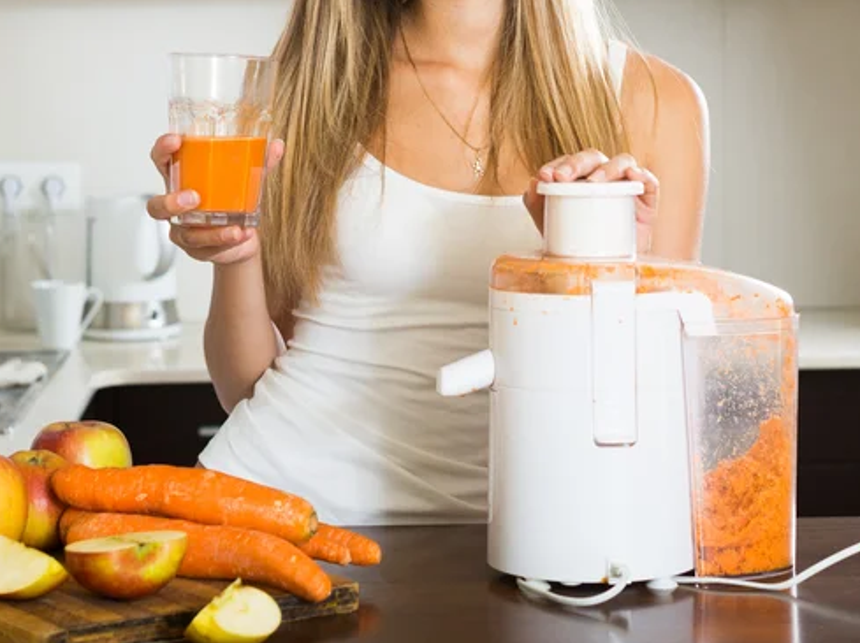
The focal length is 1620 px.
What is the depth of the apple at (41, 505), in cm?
108.4
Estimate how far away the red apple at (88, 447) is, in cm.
116.4
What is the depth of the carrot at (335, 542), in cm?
109.4
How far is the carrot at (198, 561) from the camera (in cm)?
103.1
